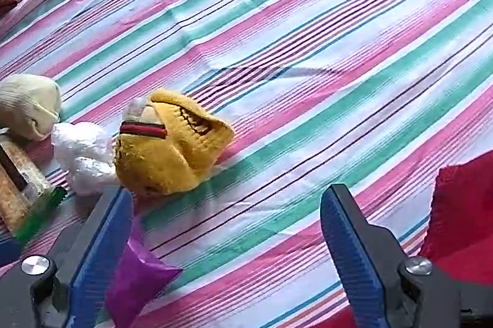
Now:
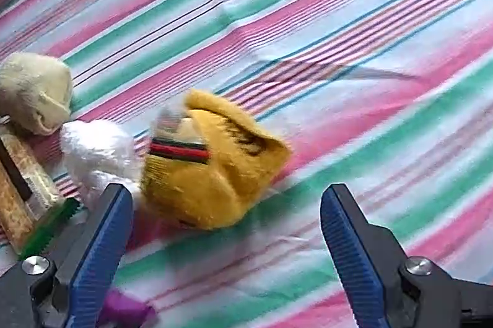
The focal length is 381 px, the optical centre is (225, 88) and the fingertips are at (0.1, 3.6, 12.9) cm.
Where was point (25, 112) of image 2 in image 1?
[21, 120]
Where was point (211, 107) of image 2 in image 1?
[168, 100]
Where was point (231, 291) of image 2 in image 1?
[191, 250]
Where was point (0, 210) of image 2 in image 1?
out of view
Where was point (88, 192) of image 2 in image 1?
[73, 175]
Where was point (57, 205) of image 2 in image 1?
[48, 191]
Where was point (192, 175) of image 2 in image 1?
[153, 147]
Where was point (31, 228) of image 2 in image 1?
[26, 213]
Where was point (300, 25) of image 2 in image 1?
[245, 40]
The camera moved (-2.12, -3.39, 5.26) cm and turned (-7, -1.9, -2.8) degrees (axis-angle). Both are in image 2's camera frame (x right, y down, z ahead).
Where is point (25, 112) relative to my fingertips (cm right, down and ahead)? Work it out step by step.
Same point in image 1: (21, 120)
Lens distortion: large, but it mostly cancels out here
Without the rotation = (21, 120) rotated by (7, 1.9, 2.8) degrees = (37, 64)
Parallax in y = 64 - 112 = -48 px
Pixels from centre = 64 - 88 = -24 px
Depth = (focal length · move down - pixels from centre · move ahead) / parallax = (381 · (-3.39) - (-24) · 5.26) / (-48) = (-1291.59 - (-126.24)) / (-48) = -1165.35 / (-48) = 24.3 cm
Right of the camera ≈ -14.3 cm
Down from the camera ≈ 1.7 cm
From the fingertips = (right, down, depth) - fingertips = (-14.3, 1.7, 24.3) - (0.1, 3.6, 12.9) = (-14.4, -1.9, 11.4) cm
Would the fingertips close on that exact spot? no
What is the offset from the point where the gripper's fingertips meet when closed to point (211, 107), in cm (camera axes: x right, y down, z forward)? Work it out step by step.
Same point in image 1: (168, 100)
Lens distortion: small
Without the rotation = (168, 100) rotated by (7, 1.9, 2.8) degrees = (181, 51)
Parallax in y = 51 - 107 = -56 px
Pixels from centre = 51 - 88 = -37 px
Depth = (focal length · move down - pixels from centre · move ahead) / parallax = (381 · (-3.39) - (-37) · 5.26) / (-56) = (-1291.59 - (-194.62)) / (-56) = -1096.97 / (-56) = 19.6 cm
Right of the camera = (x - centre x) · depth / focal length = (211 - 225) · 19.6 / 381 = -0.7 cm
Down from the camera = (y - centre y) · depth / focal length = (107 - 88) · 19.6 / 381 = 1.0 cm
From the fingertips = (right, down, depth) - fingertips = (-0.7, 1.0, 19.6) - (0.1, 3.6, 12.9) = (-0.8, -2.6, 6.7) cm
Would the fingertips close on that exact spot? no
